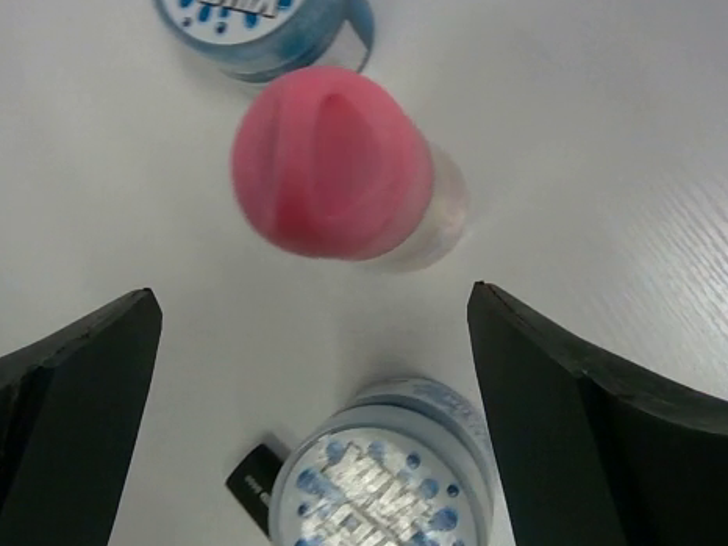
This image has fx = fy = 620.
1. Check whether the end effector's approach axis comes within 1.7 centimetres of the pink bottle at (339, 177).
no
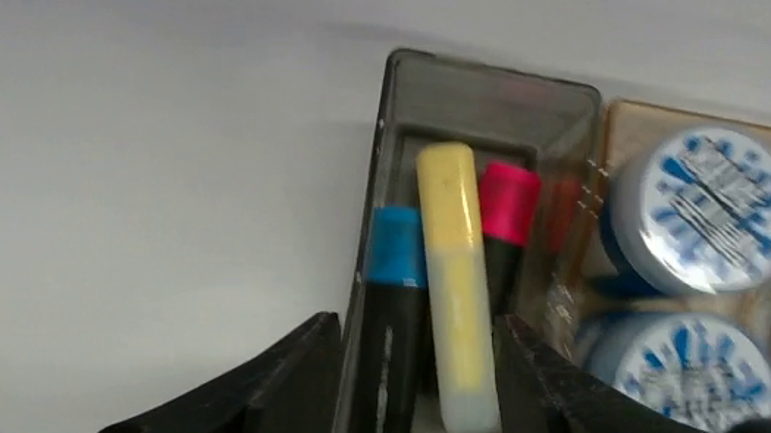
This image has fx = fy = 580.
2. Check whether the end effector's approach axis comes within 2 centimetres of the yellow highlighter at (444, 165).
no
